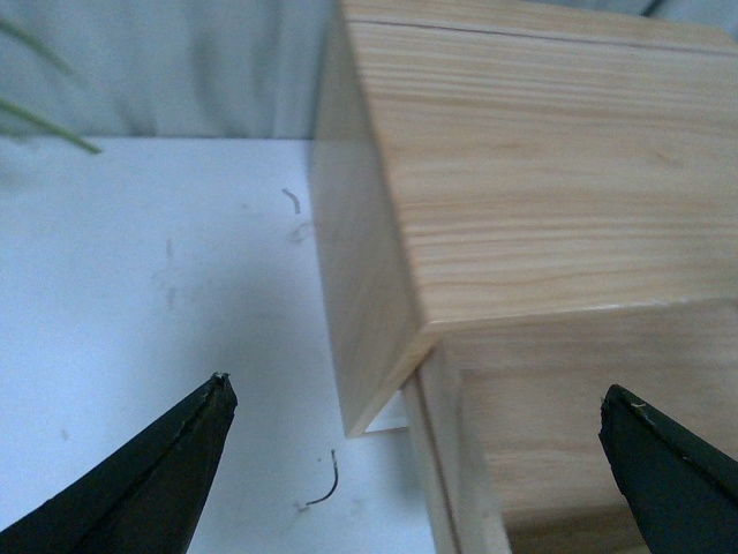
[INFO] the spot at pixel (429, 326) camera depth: 7.4in.
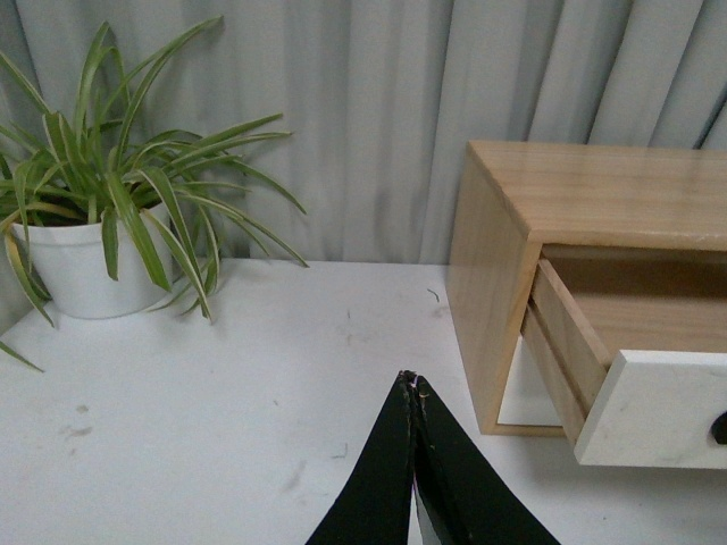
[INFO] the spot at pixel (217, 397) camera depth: 18.1in.
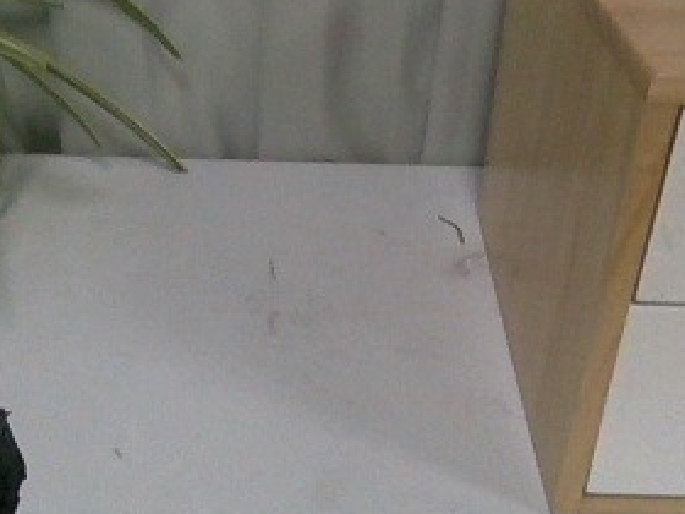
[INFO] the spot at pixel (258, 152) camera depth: 28.1in.
